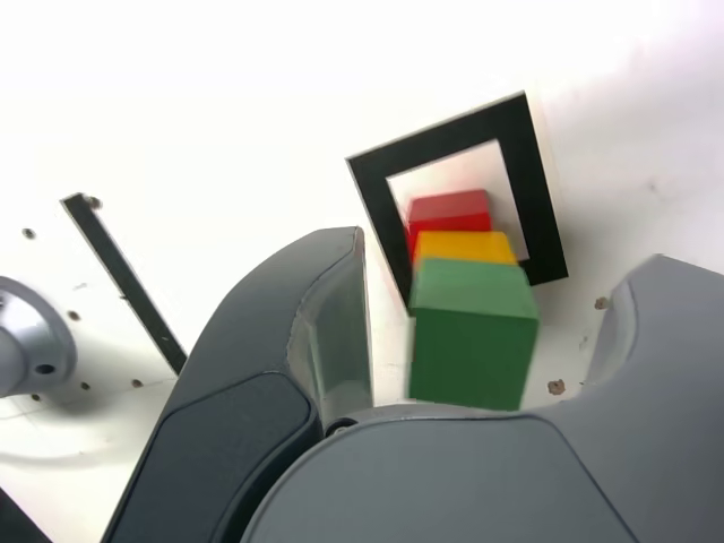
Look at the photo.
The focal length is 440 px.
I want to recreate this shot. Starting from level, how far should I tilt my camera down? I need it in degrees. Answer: 63
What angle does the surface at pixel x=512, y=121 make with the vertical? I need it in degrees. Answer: 89
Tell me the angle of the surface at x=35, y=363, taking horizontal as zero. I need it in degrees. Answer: 35
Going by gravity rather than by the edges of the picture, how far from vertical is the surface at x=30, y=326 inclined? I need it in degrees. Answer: 58
